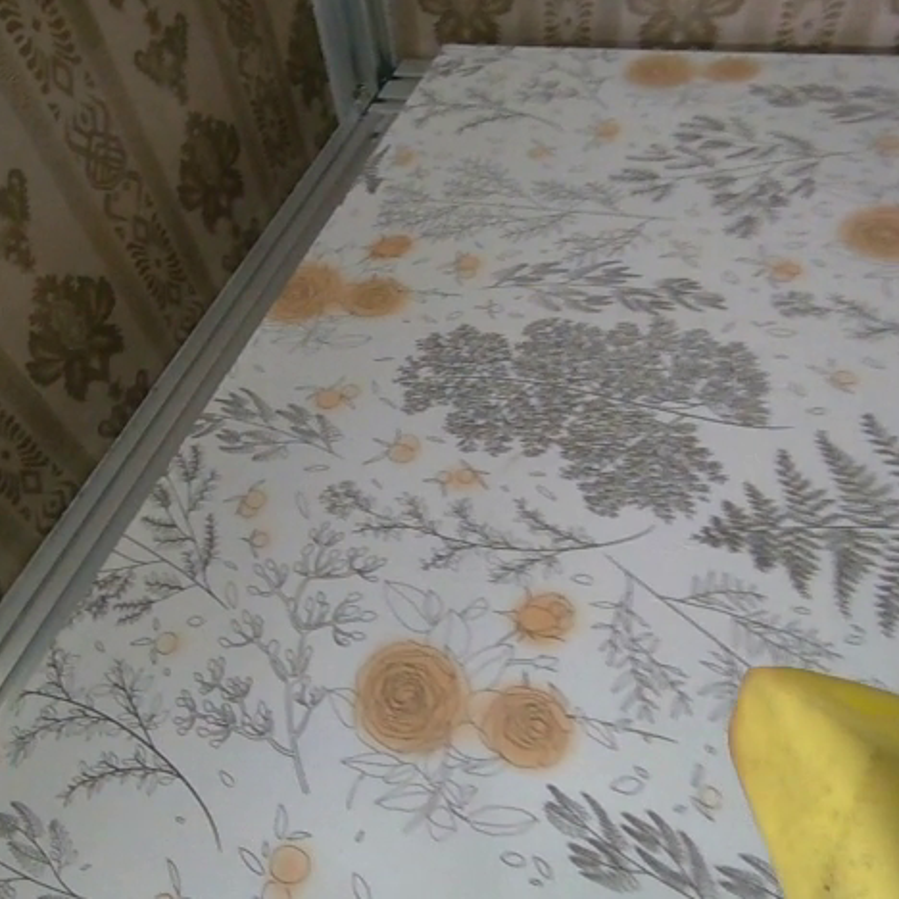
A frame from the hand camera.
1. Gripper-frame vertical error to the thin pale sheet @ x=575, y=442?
down: 0.065 m
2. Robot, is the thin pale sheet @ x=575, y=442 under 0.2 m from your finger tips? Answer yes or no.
no
